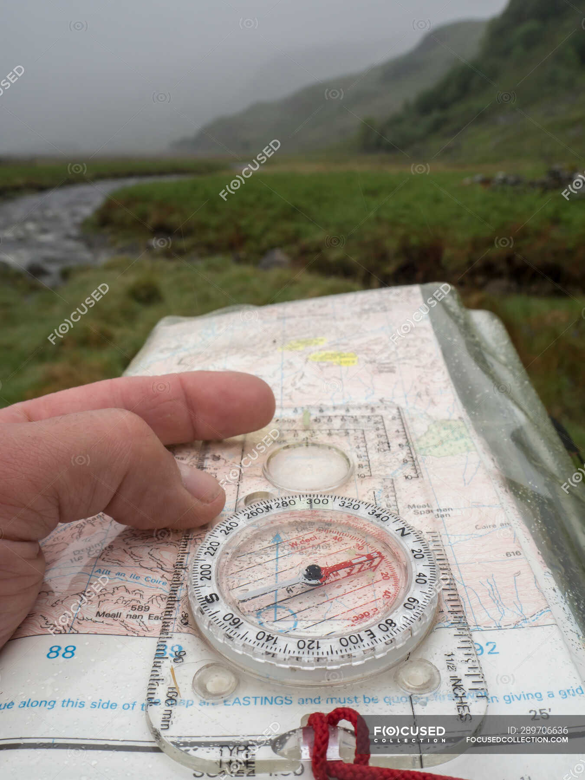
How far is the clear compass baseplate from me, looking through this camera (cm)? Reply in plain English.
15.9 centimeters.
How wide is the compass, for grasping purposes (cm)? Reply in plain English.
Somewhere near 4.9 centimeters.
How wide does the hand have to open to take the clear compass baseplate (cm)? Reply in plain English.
My estimate is 5.9 centimeters.
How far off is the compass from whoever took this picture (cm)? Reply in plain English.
That's 16.8 centimeters.
